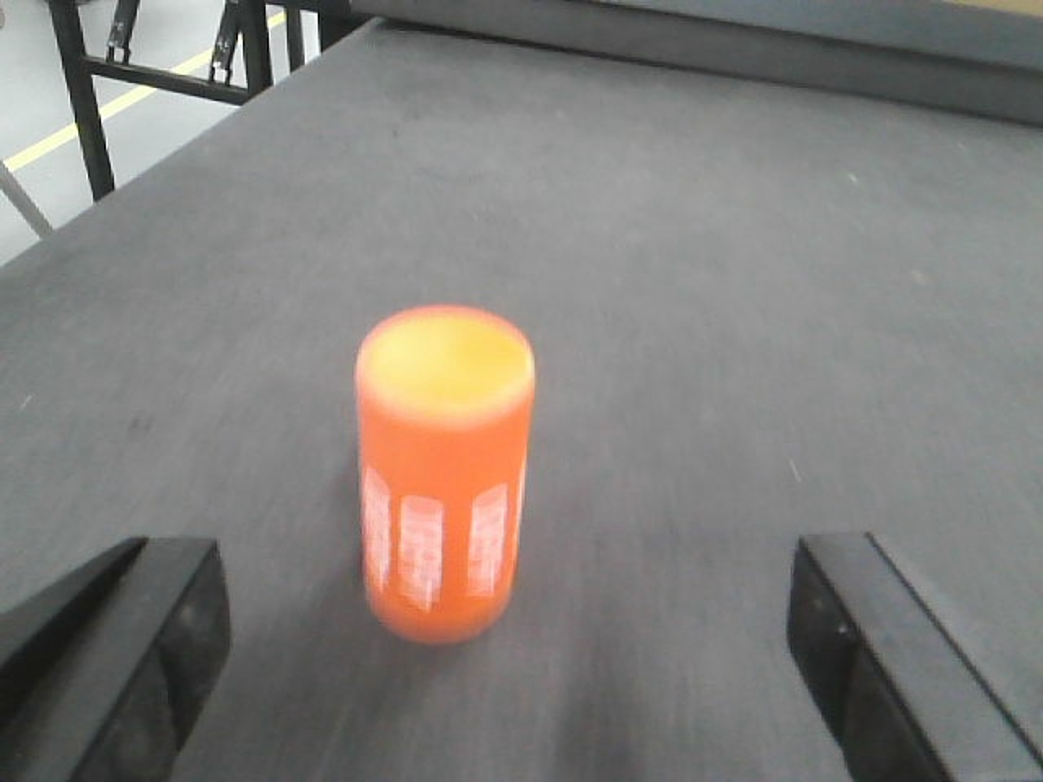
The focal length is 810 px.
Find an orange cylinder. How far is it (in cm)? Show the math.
Position in the image: (444, 373)
Edge pixels: (360, 474), (523, 474)
Span in pixels = 523 - 360 = 163 px
Actual span ≈ 4.0 cm
Distance = focal length * actual span / span in pixels = 810 * 4.0 / 163 = 19.9 cm
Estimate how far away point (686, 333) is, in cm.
35.6
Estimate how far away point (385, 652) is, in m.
0.217
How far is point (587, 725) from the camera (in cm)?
20.8
